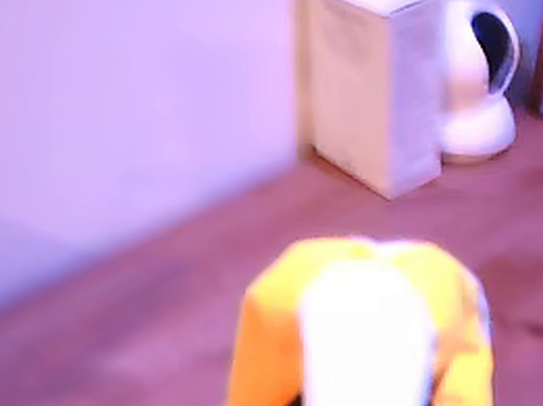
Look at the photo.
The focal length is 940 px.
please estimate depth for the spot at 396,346 Approximately 10.0 cm
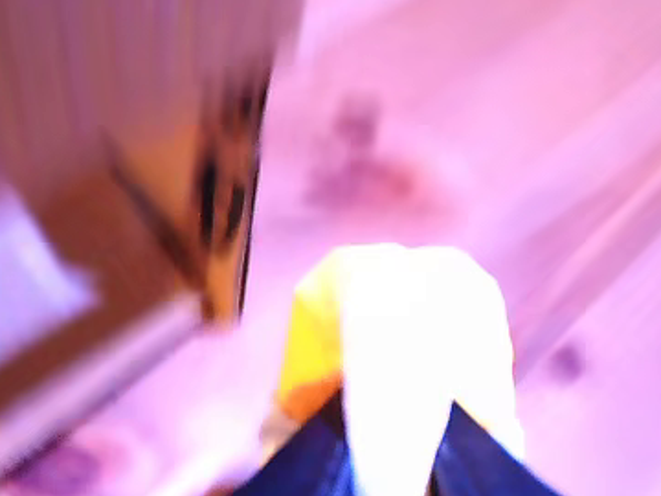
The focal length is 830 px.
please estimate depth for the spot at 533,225 Approximately 27.6 cm
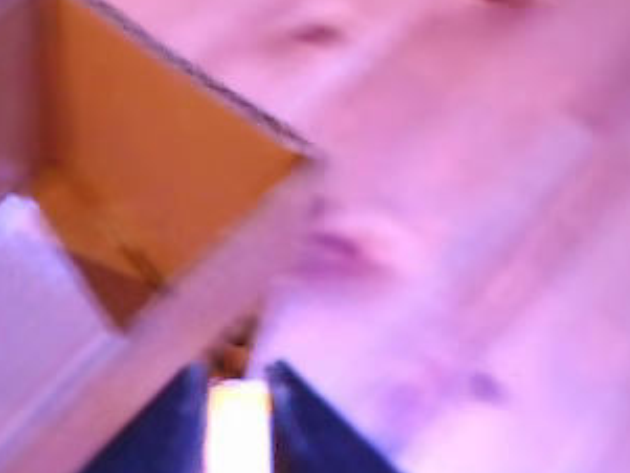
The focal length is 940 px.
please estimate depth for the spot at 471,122 Approximately 47.9 cm
